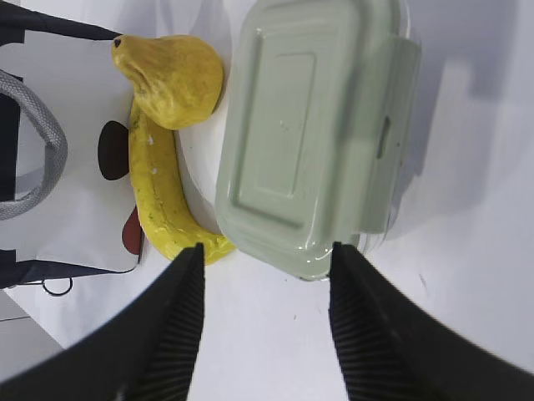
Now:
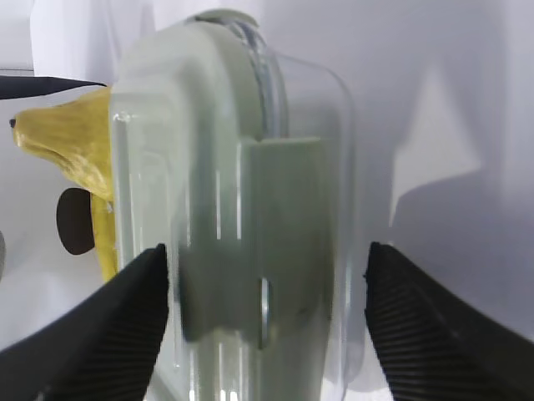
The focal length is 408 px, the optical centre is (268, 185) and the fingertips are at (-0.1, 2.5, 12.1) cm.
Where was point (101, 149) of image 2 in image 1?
[180, 79]
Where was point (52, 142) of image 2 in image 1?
[144, 65]
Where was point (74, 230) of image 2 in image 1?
[110, 160]
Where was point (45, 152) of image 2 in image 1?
[134, 73]
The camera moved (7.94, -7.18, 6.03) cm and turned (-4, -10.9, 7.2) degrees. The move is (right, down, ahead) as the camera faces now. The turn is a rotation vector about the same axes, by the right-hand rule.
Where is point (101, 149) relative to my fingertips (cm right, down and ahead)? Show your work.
In image 1: (180, 79)
Lens distortion: small
Without the rotation = (180, 79) rotated by (4, 10.9, -7.2) degrees = (244, 58)
Disparity in x = 244 - 101 = 143 px
Pixels from centre = 244 - 268 = -24 px
Depth = (focal length · move right - pixels from centre · move ahead) / disparity = (408 · 7.94 - (-24) · 6.03) / 143 = (3239.52 - (-144.72)) / 143 = 3384.24 / 143 = 23.7 cm
Right of the camera = (x - centre x) · depth / focal length = (101 - 268) · 23.7 / 408 = -9.7 cm
Down from the camera = (y - centre y) · depth / focal length = (149 - 185) · 23.7 / 408 = -2.1 cm
Offset = (right, down, depth) - fingertips = (-9.7, -2.1, 23.7) - (-0.1, 2.5, 12.1) = (-9.6, -4.6, 11.6) cm
Between the fingers? no
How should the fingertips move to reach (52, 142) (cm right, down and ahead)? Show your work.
In image 1: (144, 65)
Lens distortion: small
Without the rotation = (144, 65) rotated by (4, 10.9, -7.2) degrees = (208, 51)
Disparity in x = 208 - 52 = 156 px
Pixels from centre = 208 - 268 = -60 px
Depth = (focal length · move right - pixels from centre · move ahead) / disparity = (408 · 7.94 - (-60) · 6.03) / 156 = (3239.52 - (-361.8)) / 156 = 3601.32 / 156 = 23.1 cm
Right of the camera = (x - centre x) · depth / focal length = (52 - 268) · 23.1 / 408 = -12.2 cm
Down from the camera = (y - centre y) · depth / focal length = (142 - 185) · 23.1 / 408 = -2.4 cm
Offset = (right, down, depth) - fingertips = (-12.2, -2.4, 23.1) - (-0.1, 2.5, 12.1) = (-12.1, -4.9, 11.0) cm
Between the fingers? no
